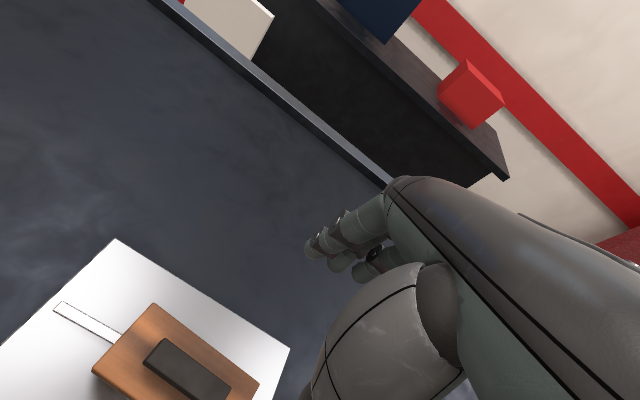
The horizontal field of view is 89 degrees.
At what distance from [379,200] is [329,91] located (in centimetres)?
154.6

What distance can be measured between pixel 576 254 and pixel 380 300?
0.045m

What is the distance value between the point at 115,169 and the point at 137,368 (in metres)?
0.269

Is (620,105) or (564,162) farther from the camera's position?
(564,162)

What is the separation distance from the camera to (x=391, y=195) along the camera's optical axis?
0.435 ft

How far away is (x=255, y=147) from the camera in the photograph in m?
0.631

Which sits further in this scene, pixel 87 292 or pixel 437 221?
pixel 87 292

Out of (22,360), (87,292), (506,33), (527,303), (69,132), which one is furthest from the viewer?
(506,33)

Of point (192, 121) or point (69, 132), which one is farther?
point (192, 121)

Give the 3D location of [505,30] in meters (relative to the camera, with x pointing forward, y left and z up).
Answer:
(2.171, -1.231, 1.125)

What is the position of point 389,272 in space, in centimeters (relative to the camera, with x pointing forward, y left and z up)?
(9.5, -2.0, -2.1)

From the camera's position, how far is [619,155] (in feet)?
8.032

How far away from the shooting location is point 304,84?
1617 mm

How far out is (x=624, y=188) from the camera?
2547mm

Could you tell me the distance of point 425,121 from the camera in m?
1.567

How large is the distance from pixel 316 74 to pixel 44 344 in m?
1.487

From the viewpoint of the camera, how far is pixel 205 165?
536 millimetres

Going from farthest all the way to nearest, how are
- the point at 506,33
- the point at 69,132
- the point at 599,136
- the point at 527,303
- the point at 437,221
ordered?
the point at 599,136 → the point at 506,33 → the point at 69,132 → the point at 437,221 → the point at 527,303

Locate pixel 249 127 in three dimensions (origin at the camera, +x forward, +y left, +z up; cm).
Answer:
(65.3, 14.1, 14.5)

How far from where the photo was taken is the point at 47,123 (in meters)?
0.424

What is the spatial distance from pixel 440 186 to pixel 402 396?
0.068 metres

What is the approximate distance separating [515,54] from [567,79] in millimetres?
399

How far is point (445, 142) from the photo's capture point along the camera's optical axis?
1603 millimetres
